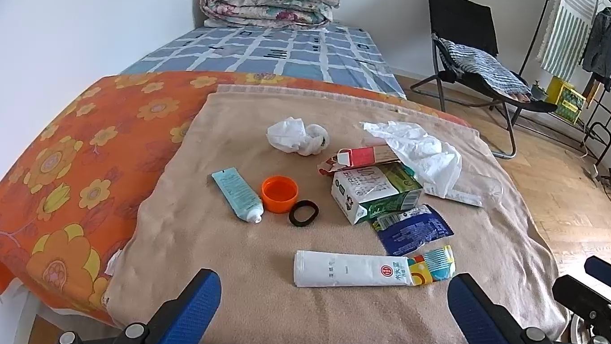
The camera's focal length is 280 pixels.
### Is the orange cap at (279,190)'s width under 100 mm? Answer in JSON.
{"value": true}

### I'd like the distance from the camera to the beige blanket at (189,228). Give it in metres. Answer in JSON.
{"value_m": 0.303}

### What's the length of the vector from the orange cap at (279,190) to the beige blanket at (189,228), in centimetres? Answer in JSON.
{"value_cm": 12.8}

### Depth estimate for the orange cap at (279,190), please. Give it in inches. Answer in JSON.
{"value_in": 14.3}

